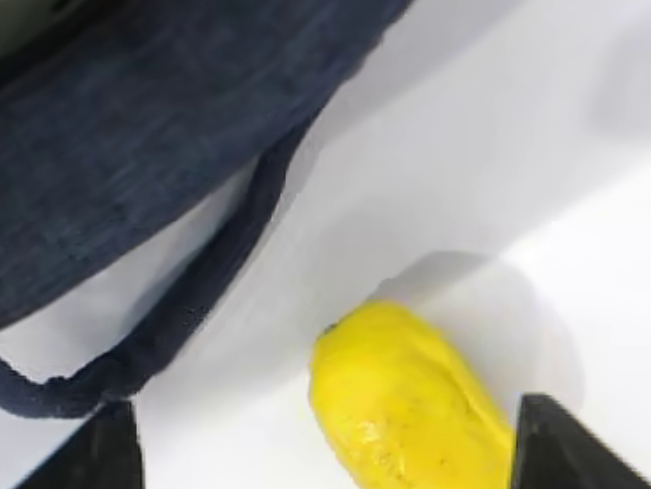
**Question:** In this picture, how far from the camera is the surface at 621,367?
[A] 10 inches [B] 18 inches
**Answer:** A

**Question:** Could you estimate how far the surface at 575,84 is from the camera?
[A] 10 inches [B] 6 inches [C] 3 inches
**Answer:** A

**Question:** The surface at 444,250 vs the surface at 561,473, which is nearer the lens?
[A] the surface at 561,473 [B] the surface at 444,250
**Answer:** A

